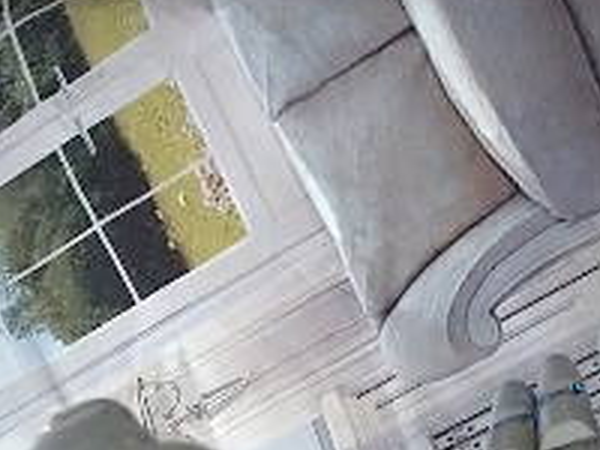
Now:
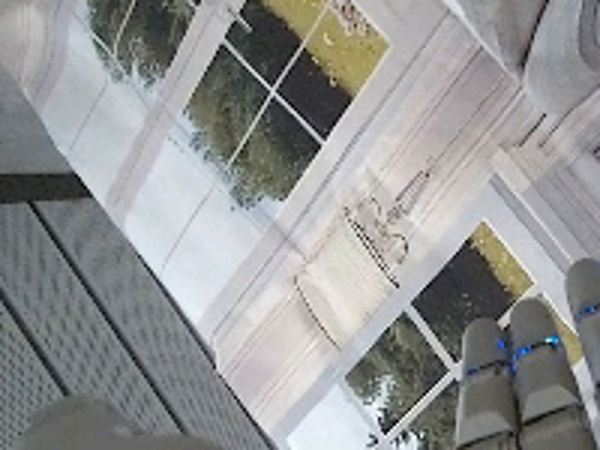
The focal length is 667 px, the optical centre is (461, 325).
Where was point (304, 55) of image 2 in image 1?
[148, 204]
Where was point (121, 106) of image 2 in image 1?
out of view
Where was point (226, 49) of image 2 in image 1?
[58, 159]
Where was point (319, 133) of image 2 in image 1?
[137, 290]
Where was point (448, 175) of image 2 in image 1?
[270, 395]
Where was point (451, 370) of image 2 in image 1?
out of view
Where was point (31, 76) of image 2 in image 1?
out of view
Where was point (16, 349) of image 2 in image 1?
out of view
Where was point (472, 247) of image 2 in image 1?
out of view
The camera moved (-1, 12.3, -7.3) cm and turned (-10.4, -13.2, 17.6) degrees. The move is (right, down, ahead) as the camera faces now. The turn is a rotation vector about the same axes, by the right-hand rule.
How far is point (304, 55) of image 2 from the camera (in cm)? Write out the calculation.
Match in image 1: (148, 204)
Lens distortion: small, but non-square pixels can throw off triangulation
Estimated depth ≈ 72.7 cm
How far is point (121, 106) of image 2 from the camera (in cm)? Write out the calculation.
Match in image 1: out of view, so can't triangulate
Estimated depth ≈ 82.9 cm
